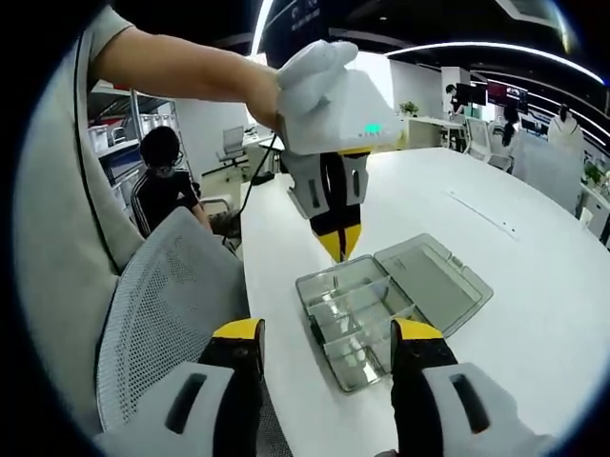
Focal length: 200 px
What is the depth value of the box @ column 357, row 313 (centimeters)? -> 25.9 cm.
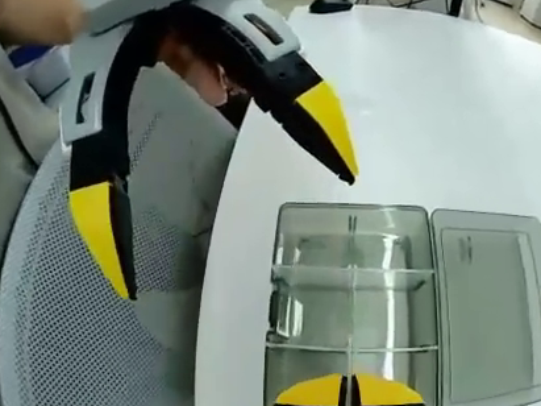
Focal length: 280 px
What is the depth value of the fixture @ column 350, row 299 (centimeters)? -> 21.1 cm.
